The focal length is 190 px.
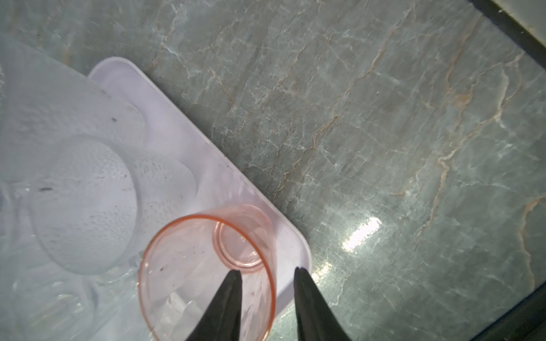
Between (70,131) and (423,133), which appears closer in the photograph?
(70,131)

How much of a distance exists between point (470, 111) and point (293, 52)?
14.6cm

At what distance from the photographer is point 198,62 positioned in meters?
0.181

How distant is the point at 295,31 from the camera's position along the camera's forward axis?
0.167 meters

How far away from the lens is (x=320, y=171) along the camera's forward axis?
16.5 cm

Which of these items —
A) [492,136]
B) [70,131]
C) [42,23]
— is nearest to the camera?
[70,131]

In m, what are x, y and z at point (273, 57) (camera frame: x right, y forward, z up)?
(0.006, 0.171, 0.093)

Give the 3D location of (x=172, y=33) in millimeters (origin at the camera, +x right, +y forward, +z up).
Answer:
(-91, 185, 123)

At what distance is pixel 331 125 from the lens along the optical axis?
0.163m

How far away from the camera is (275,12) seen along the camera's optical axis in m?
0.170

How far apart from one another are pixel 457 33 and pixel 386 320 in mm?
221

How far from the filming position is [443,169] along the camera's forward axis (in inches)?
5.93

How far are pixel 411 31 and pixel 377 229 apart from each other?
5.98 inches

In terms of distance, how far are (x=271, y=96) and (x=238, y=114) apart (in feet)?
0.110

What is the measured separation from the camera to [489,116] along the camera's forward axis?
0.145 metres

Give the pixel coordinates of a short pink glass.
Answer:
[206, 266]

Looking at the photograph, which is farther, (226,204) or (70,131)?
(226,204)

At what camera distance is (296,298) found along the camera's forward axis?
0.090m
